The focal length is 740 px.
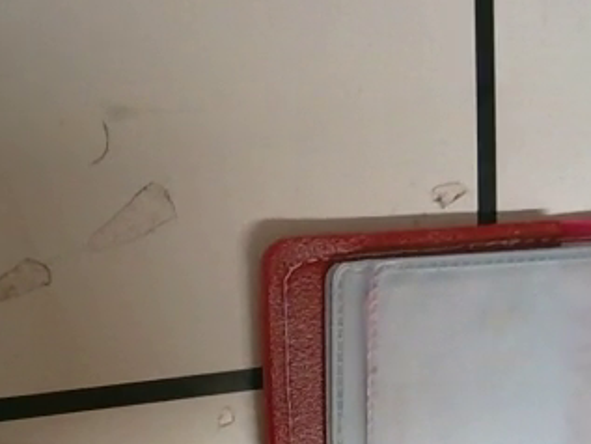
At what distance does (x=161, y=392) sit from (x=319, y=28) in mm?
68

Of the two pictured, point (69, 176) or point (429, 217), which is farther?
point (429, 217)

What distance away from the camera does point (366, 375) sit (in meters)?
0.128

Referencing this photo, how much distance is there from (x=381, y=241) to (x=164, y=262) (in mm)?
38

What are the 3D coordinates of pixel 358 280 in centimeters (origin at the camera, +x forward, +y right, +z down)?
(12.7, 1.1, 1.0)

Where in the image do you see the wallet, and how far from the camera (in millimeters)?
(297, 374), 126 millimeters

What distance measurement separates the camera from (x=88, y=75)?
117 mm

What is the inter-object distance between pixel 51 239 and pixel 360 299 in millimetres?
53

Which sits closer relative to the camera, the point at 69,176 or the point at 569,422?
the point at 69,176

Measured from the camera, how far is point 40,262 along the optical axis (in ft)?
0.380

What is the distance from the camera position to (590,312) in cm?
14.0

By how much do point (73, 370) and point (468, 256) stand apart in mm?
71

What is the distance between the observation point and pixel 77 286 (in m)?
0.118

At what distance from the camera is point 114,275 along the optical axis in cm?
12.0

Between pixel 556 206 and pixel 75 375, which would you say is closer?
pixel 75 375

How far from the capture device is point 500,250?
0.137 metres

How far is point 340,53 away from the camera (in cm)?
13.0

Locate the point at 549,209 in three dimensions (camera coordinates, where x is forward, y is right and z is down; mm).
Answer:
(145, 48, -2)
